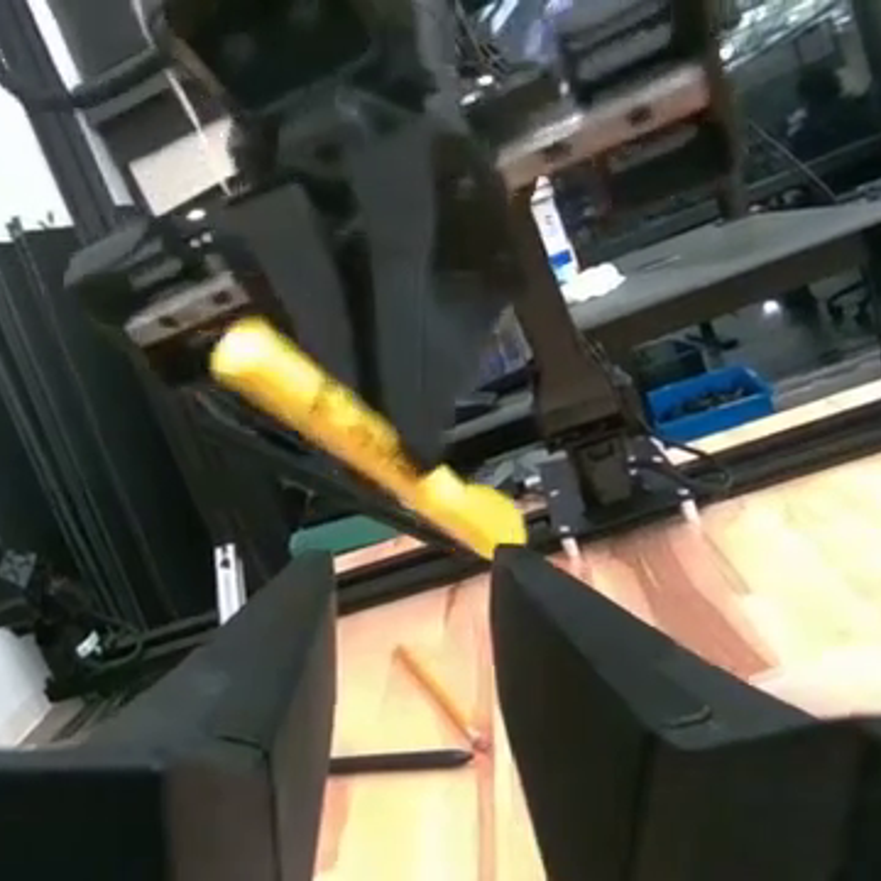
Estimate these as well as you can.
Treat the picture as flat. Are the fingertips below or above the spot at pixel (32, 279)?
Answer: In the picture, the fingertips are below the spot at pixel (32, 279).
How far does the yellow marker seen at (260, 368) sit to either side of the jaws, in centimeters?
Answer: About 2.3 cm to the left, I think.
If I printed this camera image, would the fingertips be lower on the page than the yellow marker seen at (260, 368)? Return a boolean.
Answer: True.
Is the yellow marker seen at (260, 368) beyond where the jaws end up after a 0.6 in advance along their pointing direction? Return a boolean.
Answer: True
